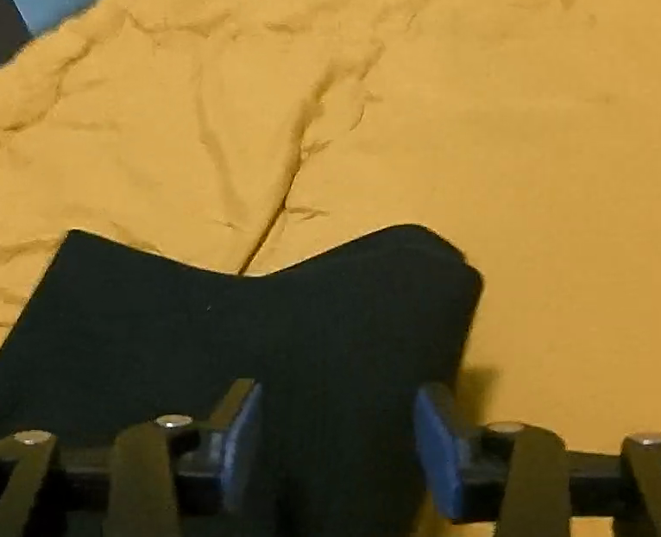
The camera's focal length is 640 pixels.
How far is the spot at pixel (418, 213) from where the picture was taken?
Roughly 32.9 cm from the viewpoint.
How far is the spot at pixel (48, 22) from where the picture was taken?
Roughly 170.2 cm from the viewpoint.
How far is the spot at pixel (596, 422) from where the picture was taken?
Roughly 21.4 cm from the viewpoint.
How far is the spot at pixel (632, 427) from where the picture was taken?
Roughly 20.7 cm from the viewpoint.
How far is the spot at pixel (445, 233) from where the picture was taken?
Roughly 31.1 cm from the viewpoint.
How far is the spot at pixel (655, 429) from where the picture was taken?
Roughly 20.2 cm from the viewpoint.
